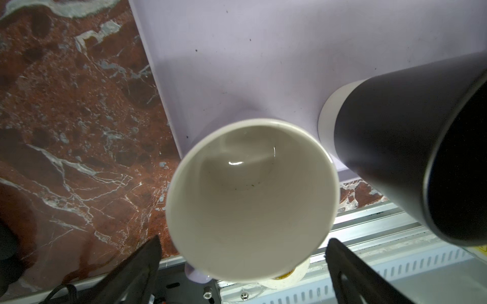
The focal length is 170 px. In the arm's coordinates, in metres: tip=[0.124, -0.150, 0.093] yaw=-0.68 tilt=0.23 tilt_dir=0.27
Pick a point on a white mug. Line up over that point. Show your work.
White mug: pixel (242, 174)
Going straight down, the gripper lands at: (231, 180)
Offset right in the picture ≈ 0.011 m
Offset up in the picture ≈ 0.007 m
Picture right, in the arm's axes = (cos(yaw), sin(yaw)) = (cos(-0.68), sin(-0.68)) = (0.778, -0.629)
Picture up, in the arm's axes = (-sin(yaw), cos(yaw)) = (0.629, 0.778)
Move = offset right × picture right + offset up × picture up = 0.011 × (0.778, -0.629) + 0.007 × (0.629, 0.778) = (0.013, -0.001) m
Goal = tip + move = (0.124, -0.150) + (0.013, -0.001) = (0.137, -0.151) m
Length of the move = √(0.013² + (-0.001)²) = 0.013 m
Lined up to begin with (within 0.02 m)? 0.013 < 0.02, so yes
